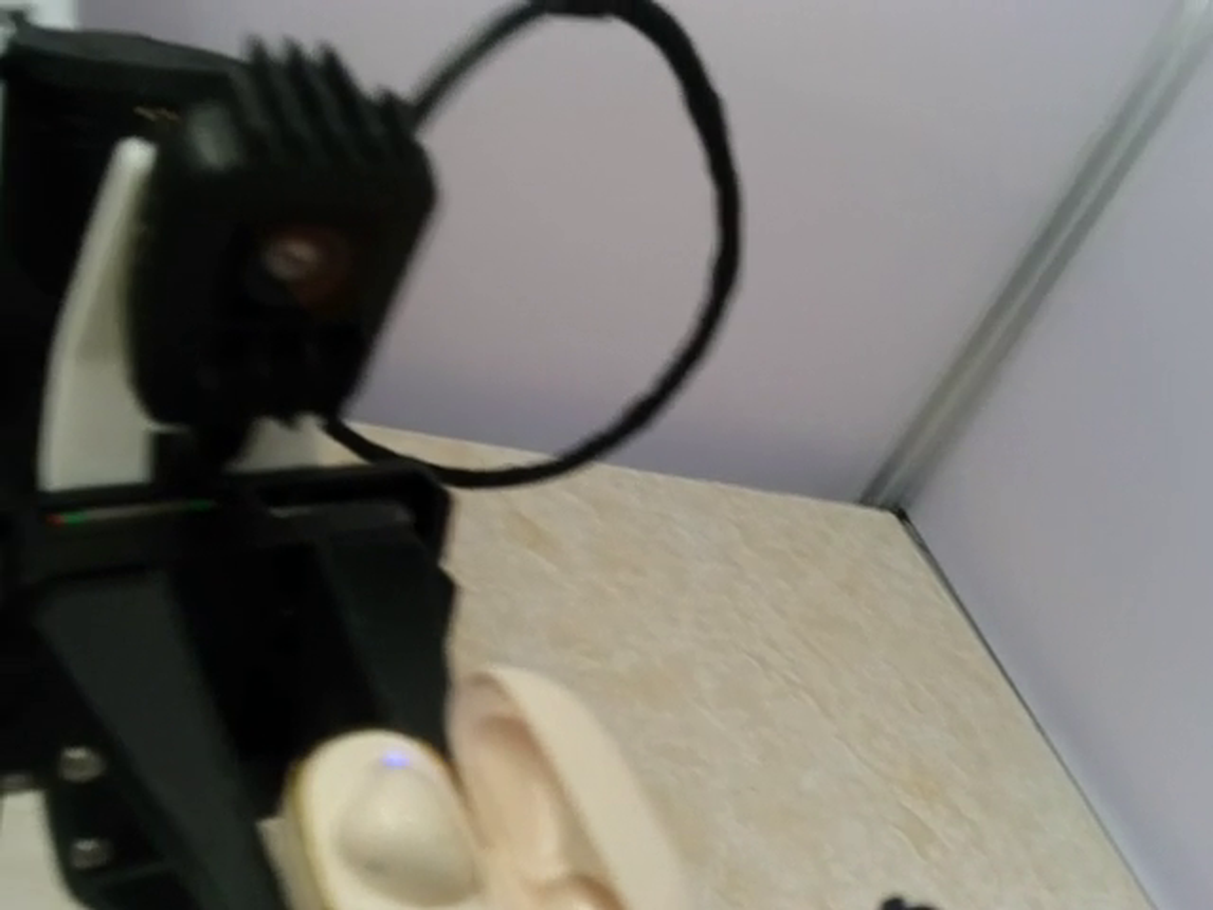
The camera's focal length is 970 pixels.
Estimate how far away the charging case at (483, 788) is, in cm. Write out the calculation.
Actual size ≈ 4.3 cm
Endpoints: (287, 788), (639, 788)
Size in the image = 639 - 287 = 352 px
Depth = focal length × actual size / size in the image = 970 × 4.3 / 352 = 11.8 cm
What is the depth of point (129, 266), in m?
0.119
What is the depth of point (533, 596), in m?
0.602
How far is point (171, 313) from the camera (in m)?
0.116
